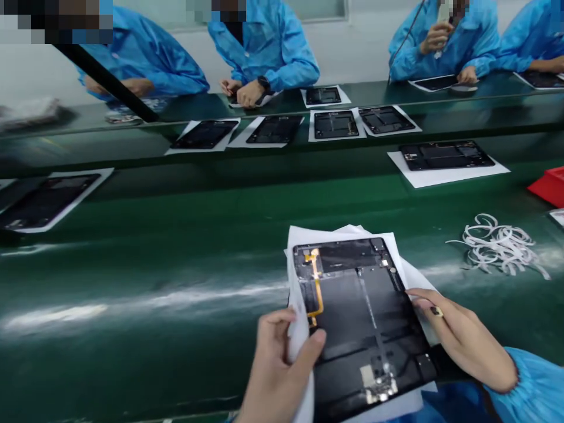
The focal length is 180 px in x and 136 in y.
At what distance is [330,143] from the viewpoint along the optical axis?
0.587 meters

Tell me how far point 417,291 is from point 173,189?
64.0 centimetres

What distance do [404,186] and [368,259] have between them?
0.272 meters

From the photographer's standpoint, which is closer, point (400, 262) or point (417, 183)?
point (400, 262)

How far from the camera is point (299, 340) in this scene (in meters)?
0.213

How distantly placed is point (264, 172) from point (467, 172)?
55.9 centimetres

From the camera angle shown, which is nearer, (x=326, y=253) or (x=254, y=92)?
(x=326, y=253)

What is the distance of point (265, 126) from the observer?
75.4 cm

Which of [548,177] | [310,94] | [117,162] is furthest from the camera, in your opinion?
[310,94]

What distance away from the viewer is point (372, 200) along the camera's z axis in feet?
1.288

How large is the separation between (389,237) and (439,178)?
0.873 feet

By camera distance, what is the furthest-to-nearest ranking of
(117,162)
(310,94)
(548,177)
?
(310,94) > (117,162) > (548,177)

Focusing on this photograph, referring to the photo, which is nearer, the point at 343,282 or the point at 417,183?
the point at 343,282

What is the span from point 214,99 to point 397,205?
51.04 inches

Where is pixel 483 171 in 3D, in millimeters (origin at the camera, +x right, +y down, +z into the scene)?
(508, -141, 333)

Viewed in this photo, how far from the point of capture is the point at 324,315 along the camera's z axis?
0.231 metres

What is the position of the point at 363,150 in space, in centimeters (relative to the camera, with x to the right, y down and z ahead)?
(24.7, -25.5, 52.3)

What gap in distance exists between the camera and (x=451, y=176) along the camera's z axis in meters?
0.354

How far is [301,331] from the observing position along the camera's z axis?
0.706 feet

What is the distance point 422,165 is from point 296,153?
380mm

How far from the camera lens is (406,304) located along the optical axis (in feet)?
0.737

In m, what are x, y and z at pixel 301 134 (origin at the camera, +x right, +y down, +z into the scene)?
(0.068, -0.363, 0.663)

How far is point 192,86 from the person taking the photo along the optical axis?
1.107m
